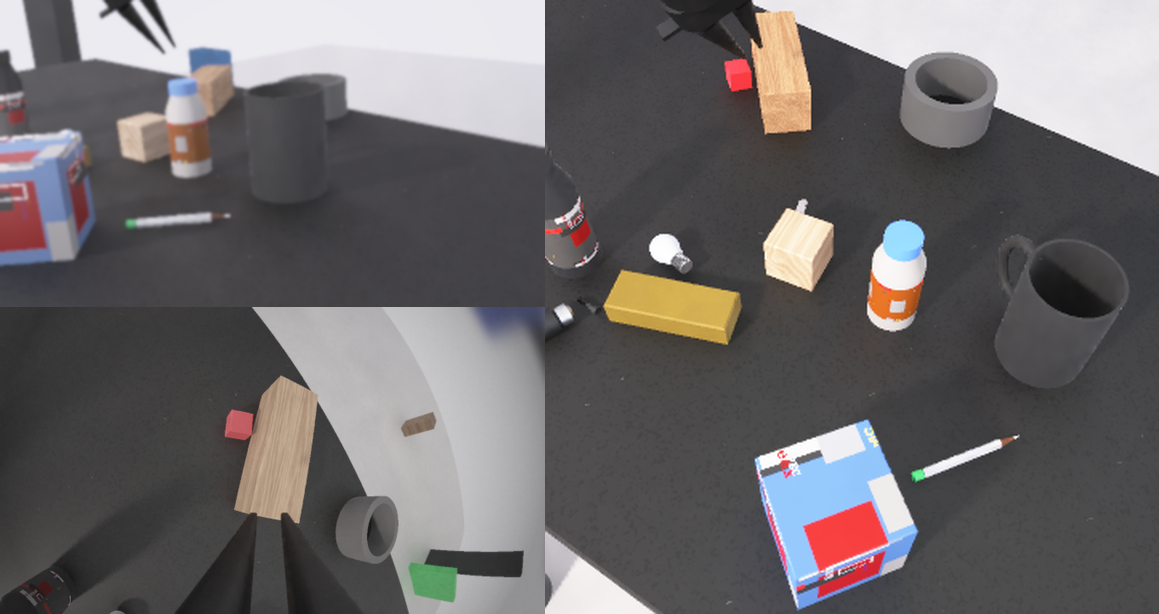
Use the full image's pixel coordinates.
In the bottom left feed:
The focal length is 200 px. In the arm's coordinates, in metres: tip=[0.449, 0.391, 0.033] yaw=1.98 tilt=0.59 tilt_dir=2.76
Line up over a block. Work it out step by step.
Block: pixel (279, 452)
Going straight down, the gripper lands at: (228, 507)
Gap right in the image ≈ 0.032 m
Gap up in the image ≈ 0.051 m
Image right, in the arm's axes = (cos(yaw), sin(yaw)) = (cos(1.98), sin(1.98)) = (-0.398, 0.917)
Image up, in the arm's axes = (-sin(yaw), cos(yaw)) = (-0.917, -0.398)
Move = gap right · image right + gap up · image up = 0.032 · (-0.398, 0.917) + 0.051 · (-0.917, -0.398) = (-0.060, 0.009) m
New position = tip + move = (0.449, 0.391) + (-0.060, 0.009) = (0.389, 0.400) m
Length of the move = √((-0.060)² + 0.009²) = 0.061 m
Lined up before the move (within 0.02 m)? 0.061 ≥ 0.02, so no
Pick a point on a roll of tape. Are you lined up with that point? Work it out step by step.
Roll of tape: pixel (357, 528)
Going straight down, the gripper lands at: (228, 507)
Gap right in the image ≈ 0.151 m
Gap up in the image ≈ -0.032 m
Image right, in the arm's axes = (cos(yaw), sin(yaw)) = (cos(1.98), sin(1.98)) = (-0.398, 0.917)
Image up, in the arm's axes = (-sin(yaw), cos(yaw)) = (-0.917, -0.398)
Move = gap right · image right + gap up · image up = 0.151 · (-0.398, 0.917) + (-0.032) · (-0.917, -0.398) = (-0.031, 0.151) m
New position = tip + move = (0.449, 0.391) + (-0.031, 0.151) = (0.418, 0.542) m
Length of the move = √((-0.031)² + 0.151²) = 0.154 m
Lined up (within 0.02 m)? 0.154 ≥ 0.02, so no
